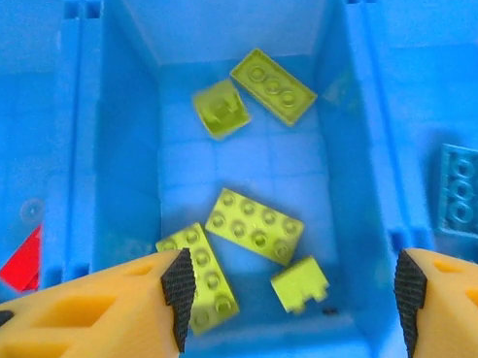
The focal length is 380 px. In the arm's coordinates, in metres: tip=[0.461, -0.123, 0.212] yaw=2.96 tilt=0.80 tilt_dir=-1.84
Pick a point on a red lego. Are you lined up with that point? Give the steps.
Red lego: pixel (19, 272)
Where the gripper would land, going straight down: (268, 266)
Error right in the image ≈ -0.151 m
Error up in the image ≈ -0.003 m
Image right, in the arm's axes = (cos(yaw), sin(yaw)) = (cos(2.96), sin(2.96)) = (-0.984, 0.181)
Image up, in the arm's axes = (-sin(yaw), cos(yaw)) = (-0.181, -0.984)
Move = error right × image right + error up × image up = -0.151 × (-0.984, 0.181) + (-0.003) × (-0.181, -0.984) = (0.149, -0.024) m
Target = tip + move = (0.461, -0.123) + (0.149, -0.024) = (0.610, -0.147) m
Distance to move = √(0.149² + (-0.024)²) = 0.151 m
Lined up (within 0.02 m)? 0.151 ≥ 0.02, so no
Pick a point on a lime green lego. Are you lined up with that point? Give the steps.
Lime green lego: pixel (270, 83)
Where the gripper would land, going straight down: (268, 266)
Error right in the image ≈ 0.000 m
Error up in the image ≈ 0.135 m
Image right, in the arm's axes = (cos(yaw), sin(yaw)) = (cos(2.96), sin(2.96)) = (-0.984, 0.181)
Image up, in the arm's axes = (-sin(yaw), cos(yaw)) = (-0.181, -0.984)
Move = error right × image right + error up × image up = 0.000 × (-0.984, 0.181) + 0.135 × (-0.181, -0.984) = (-0.024, -0.133) m
Target = tip + move = (0.461, -0.123) + (-0.024, -0.133) = (0.437, -0.256) m
Distance to move = √((-0.024)² + (-0.133)²) = 0.135 m
Lined up (within 0.02 m)? 0.135 ≥ 0.02, so no
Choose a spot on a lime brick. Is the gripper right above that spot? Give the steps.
Lime brick: pixel (219, 105)
Where the gripper would land, going straight down: (268, 266)
Error right in the image ≈ -0.039 m
Error up in the image ≈ 0.116 m
Image right, in the arm's axes = (cos(yaw), sin(yaw)) = (cos(2.96), sin(2.96)) = (-0.984, 0.181)
Image up, in the arm's axes = (-sin(yaw), cos(yaw)) = (-0.181, -0.984)
Move = error right × image right + error up × image up = -0.039 × (-0.984, 0.181) + 0.116 × (-0.181, -0.984) = (0.017, -0.121) m
Target = tip + move = (0.461, -0.123) + (0.017, -0.121) = (0.478, -0.244) m
Distance to move = √(0.017² + (-0.121)²) = 0.122 m
Lined up (within 0.02 m)? 0.122 ≥ 0.02, so no
